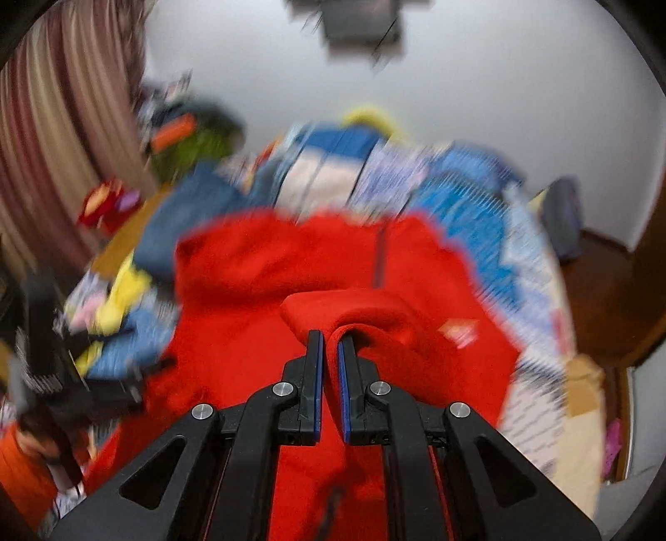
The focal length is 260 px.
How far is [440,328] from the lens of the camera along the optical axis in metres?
0.278

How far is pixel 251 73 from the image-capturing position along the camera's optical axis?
3.873 feet

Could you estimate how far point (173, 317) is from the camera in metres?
0.408

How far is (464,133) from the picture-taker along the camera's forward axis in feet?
3.529

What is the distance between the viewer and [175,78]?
1203mm

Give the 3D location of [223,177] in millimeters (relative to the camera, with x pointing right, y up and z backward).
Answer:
(-204, 196, -459)

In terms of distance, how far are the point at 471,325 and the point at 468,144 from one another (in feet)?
4.252

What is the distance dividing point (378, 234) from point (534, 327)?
29.3cm

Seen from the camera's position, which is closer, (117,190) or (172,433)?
(172,433)

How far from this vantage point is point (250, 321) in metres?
0.338

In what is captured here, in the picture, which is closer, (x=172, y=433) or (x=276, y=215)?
(x=172, y=433)

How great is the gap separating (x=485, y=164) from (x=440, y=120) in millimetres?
773

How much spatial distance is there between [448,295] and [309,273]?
0.187 metres

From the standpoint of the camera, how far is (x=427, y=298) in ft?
0.988

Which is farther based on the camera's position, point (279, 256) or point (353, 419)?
point (279, 256)

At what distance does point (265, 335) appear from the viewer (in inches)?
12.42

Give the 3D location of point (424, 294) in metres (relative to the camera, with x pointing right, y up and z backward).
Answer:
(0.124, -0.024, -0.305)

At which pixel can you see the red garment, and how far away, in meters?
(258, 258), 0.359 meters
